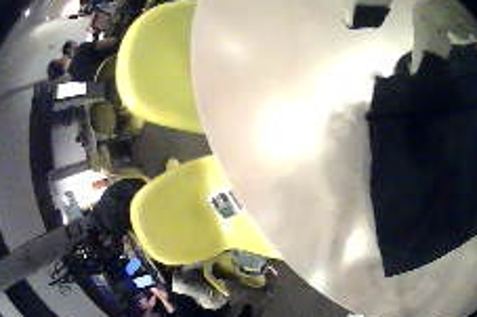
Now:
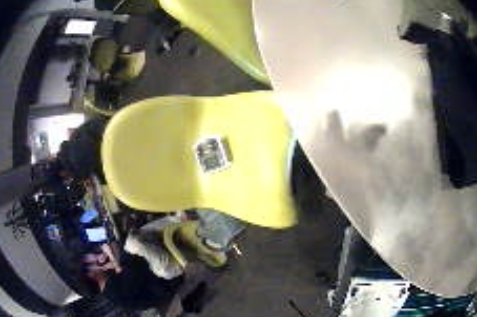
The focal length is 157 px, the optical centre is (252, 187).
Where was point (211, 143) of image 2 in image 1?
[221, 197]
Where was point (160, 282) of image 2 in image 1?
[209, 313]
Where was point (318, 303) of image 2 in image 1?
hidden
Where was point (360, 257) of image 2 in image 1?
hidden
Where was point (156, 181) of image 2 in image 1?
[184, 239]
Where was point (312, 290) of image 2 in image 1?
hidden
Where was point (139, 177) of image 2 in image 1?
[169, 240]
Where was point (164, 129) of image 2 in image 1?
[178, 194]
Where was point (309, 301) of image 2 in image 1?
hidden
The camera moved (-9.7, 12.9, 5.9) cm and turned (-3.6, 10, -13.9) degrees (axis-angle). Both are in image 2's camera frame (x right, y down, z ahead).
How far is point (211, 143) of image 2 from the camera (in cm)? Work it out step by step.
In image 1: (221, 197)
Lens distortion: small
Corrected for the turn = (221, 197) rotated by (3.6, -10, 13.9) degrees = (191, 176)
Disparity in y = 176 - 143 = 33 px
Pixels from centre = 176 - 187 = -11 px
Depth = (focal length × move down - pixels from centre × move ahead) / disparity = (157 × 12.9 - (-11) × 5.9) / 33 = (2025.3 - (-64.9)) / 33 = 2090.2 / 33 = 63.3 cm
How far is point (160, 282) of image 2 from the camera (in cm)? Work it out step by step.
In image 1: (209, 313)
Lens distortion: too large to triangulate
Depth ≈ 84.2 cm
